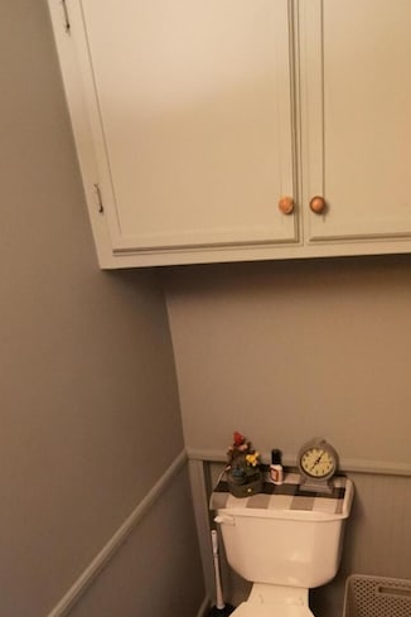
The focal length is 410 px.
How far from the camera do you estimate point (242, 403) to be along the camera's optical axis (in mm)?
1487

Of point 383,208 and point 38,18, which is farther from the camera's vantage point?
point 38,18

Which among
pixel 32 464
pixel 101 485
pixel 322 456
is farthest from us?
pixel 322 456

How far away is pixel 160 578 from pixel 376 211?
1356 millimetres

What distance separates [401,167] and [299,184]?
23 cm

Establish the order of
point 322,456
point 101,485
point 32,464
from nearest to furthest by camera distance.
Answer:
point 32,464
point 101,485
point 322,456

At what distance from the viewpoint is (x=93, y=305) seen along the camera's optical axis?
1203 mm

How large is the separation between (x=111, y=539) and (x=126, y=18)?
1286 mm

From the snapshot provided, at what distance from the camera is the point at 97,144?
1.21 metres

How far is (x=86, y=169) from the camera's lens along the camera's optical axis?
48.3 inches

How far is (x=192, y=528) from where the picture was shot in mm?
1576

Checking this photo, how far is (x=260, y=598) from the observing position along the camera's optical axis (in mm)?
1215

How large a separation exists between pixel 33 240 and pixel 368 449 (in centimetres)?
117

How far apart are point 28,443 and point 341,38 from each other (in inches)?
42.8

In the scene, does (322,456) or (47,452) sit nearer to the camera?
(47,452)

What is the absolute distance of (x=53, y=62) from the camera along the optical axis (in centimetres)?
119

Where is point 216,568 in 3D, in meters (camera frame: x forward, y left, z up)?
(1.35, -0.03, -0.97)

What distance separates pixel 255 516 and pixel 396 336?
0.75m

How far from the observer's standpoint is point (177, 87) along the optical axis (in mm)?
1126

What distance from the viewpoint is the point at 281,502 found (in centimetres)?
124

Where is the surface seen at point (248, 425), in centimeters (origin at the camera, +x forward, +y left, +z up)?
(149, -17, -46)

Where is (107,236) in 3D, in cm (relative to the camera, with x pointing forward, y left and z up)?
(123, 24, 16)
